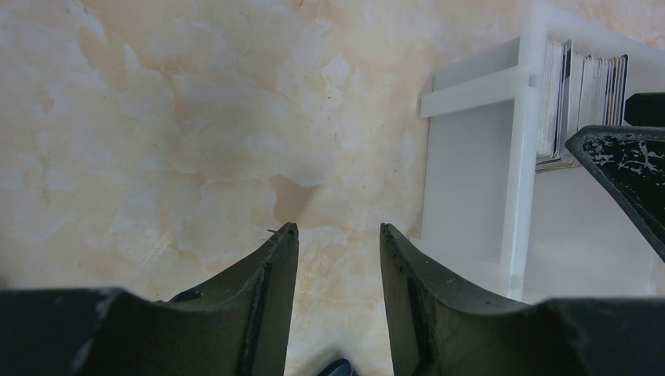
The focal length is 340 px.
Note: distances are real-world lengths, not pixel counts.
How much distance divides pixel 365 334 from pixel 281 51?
173 millimetres

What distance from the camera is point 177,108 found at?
0.163 meters

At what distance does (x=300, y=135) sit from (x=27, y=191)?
0.406ft

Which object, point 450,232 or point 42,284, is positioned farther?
point 450,232

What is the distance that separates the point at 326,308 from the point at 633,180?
0.515 feet

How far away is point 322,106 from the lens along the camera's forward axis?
0.627 ft

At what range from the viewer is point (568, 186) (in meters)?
0.221

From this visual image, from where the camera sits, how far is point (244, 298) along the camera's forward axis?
7.1cm

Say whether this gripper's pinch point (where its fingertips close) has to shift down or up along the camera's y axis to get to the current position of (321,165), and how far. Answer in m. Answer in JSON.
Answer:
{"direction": "up", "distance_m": 0.032}

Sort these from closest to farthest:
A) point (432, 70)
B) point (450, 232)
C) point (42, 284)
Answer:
point (42, 284)
point (450, 232)
point (432, 70)

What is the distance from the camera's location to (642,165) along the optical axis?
0.125 metres

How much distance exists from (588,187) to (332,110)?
16.6cm

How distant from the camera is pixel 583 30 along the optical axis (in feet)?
0.513

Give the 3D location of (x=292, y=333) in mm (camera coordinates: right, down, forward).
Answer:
(-26, 82, 191)

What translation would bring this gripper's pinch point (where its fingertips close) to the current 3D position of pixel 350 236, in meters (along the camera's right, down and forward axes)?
(0.008, 0.009, 0.053)

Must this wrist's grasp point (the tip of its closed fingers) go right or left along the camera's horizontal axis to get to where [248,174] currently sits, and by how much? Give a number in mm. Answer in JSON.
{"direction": "left", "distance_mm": 47}

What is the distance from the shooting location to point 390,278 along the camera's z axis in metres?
0.117

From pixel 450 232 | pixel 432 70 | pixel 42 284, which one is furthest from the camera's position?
pixel 432 70

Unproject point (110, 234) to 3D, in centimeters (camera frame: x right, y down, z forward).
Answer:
(-10.4, 2.1, 15.4)

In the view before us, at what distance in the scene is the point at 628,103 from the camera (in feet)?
0.540

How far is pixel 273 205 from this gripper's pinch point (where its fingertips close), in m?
0.050

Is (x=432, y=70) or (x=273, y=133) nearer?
(x=273, y=133)

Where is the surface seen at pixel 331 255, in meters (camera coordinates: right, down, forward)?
(-0.004, 0.039, 0.198)

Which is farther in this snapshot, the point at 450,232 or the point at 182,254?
the point at 450,232

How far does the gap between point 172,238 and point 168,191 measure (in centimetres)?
2.3

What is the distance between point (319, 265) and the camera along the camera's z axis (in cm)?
19.5

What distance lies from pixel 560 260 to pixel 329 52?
20.0 centimetres
